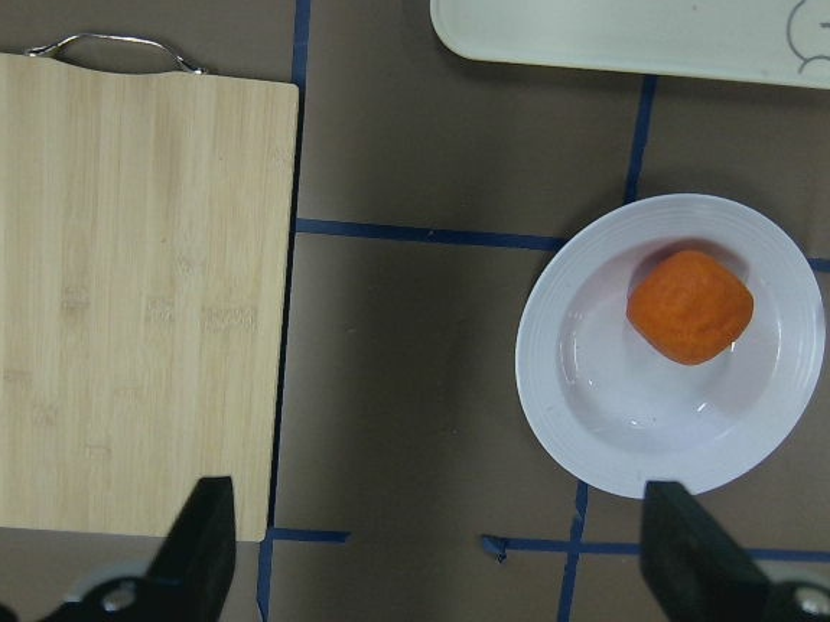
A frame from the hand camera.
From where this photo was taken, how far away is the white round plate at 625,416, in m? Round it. 0.50
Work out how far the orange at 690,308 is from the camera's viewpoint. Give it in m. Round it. 0.45
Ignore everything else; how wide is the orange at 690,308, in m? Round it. 0.07
